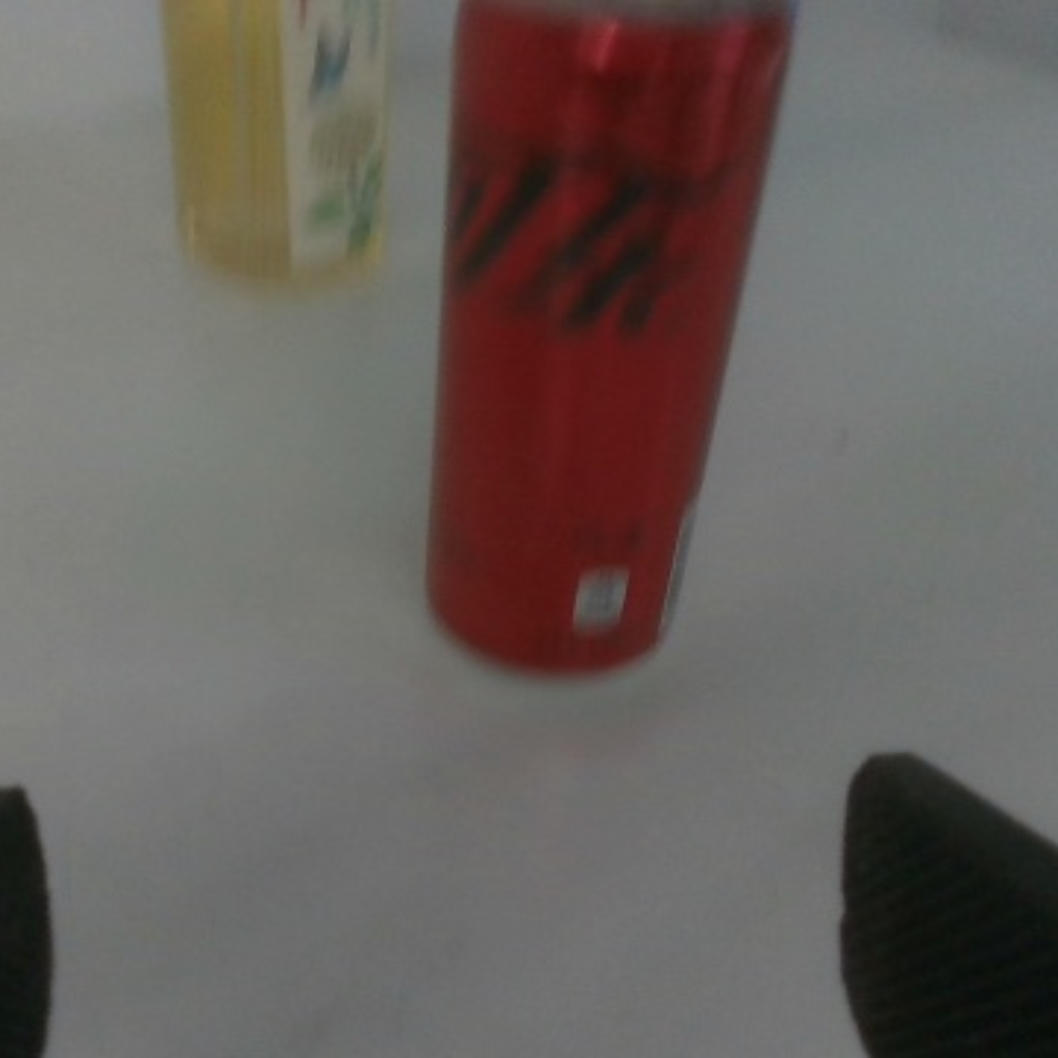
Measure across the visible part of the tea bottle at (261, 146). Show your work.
True size ≈ 7.0 cm
Opposite edges: (171, 146), (386, 146)
Size in the image = 386 − 171 = 215 px
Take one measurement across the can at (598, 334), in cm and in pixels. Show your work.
True size ≈ 5.2 cm
Opposite edges: (442, 326), (729, 341)
Size in the image = √((729 − 442)² + (341 − 326)²) = 287 px
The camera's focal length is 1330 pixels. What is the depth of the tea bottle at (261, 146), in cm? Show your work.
Depth = focal length × true size ÷ size in the image = 1330 × 7.0 ÷ 215 = 43.3 cm
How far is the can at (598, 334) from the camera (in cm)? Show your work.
Depth = focal length × true size ÷ size in the image = 1330 × 5.2 ÷ 287 = 24.1 cm
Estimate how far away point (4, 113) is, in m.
0.554
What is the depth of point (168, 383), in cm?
39.6
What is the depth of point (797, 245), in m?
0.497
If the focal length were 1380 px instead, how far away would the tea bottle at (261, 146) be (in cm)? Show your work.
Depth = focal length × true size ÷ size in the image = 1380 × 7.0 ÷ 215 = 44.9 cm
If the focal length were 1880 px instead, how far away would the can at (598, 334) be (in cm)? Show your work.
Depth = focal length × true size ÷ size in the image = 1880 × 5.2 ÷ 287 = 34.1 cm
